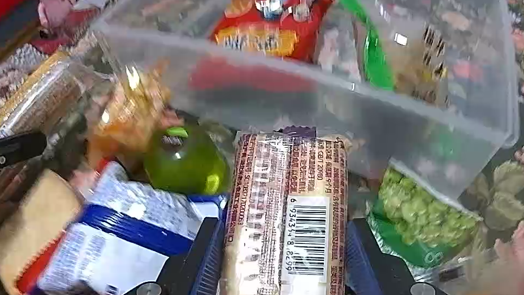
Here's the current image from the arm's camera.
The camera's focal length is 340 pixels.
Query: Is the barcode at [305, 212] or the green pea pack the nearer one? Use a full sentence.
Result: Out of the barcode at [305, 212] and the green pea pack, closest to the camera is the barcode.
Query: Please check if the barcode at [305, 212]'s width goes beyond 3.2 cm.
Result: No.
